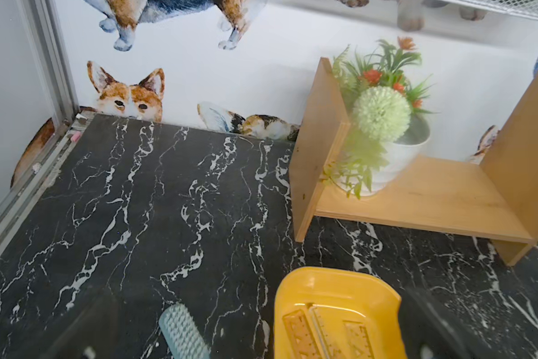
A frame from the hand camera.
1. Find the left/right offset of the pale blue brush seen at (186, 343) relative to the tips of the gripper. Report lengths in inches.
Left by 3in.
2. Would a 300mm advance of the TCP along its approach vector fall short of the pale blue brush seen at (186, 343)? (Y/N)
N.
